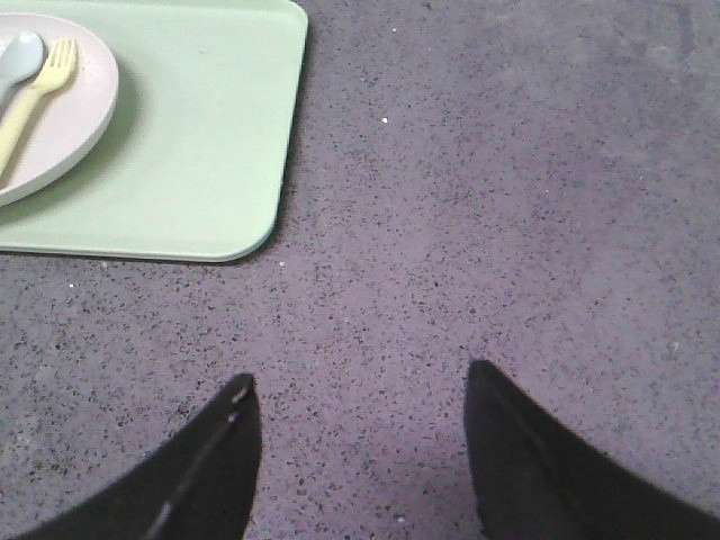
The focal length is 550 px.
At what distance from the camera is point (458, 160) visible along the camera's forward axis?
0.391 meters

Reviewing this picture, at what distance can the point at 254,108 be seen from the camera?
16.29 inches

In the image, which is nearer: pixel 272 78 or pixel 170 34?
pixel 272 78

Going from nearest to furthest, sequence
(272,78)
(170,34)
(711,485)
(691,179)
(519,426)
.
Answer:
(519,426), (711,485), (691,179), (272,78), (170,34)

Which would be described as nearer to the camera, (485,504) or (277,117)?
(485,504)

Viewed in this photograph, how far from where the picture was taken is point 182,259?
333 mm

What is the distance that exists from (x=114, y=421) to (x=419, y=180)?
235 millimetres

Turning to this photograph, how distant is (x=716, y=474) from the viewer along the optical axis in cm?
27.5

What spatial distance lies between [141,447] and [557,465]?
0.826 feet

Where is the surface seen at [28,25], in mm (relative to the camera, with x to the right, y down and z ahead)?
(-260, -183, 441)

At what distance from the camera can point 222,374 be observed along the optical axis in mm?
299

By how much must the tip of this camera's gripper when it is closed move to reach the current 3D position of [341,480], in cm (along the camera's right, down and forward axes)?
(-1.0, 7.7, 15.4)

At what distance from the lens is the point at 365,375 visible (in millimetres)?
300

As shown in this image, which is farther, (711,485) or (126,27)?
(126,27)

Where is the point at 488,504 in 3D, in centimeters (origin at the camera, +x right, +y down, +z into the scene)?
(2.4, 4.5, 10.2)

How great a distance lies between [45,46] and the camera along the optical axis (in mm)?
440

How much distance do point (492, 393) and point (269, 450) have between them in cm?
20.5

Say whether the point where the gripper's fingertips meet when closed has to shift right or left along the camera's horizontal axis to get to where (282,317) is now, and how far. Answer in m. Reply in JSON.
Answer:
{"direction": "left", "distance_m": 0.046}

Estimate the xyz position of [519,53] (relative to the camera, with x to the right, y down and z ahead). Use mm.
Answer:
(134, -168, 460)

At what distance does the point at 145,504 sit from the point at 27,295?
304 millimetres

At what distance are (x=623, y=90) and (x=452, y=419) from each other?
0.999ft

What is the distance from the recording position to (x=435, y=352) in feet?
1.012

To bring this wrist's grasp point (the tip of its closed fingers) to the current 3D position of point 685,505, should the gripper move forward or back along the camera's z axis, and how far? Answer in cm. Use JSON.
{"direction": "back", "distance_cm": 5.1}

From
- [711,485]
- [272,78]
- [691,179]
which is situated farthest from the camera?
[272,78]

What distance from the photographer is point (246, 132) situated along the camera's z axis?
1.310 ft

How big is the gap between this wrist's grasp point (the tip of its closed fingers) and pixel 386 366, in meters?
0.189

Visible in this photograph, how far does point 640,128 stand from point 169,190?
0.340m
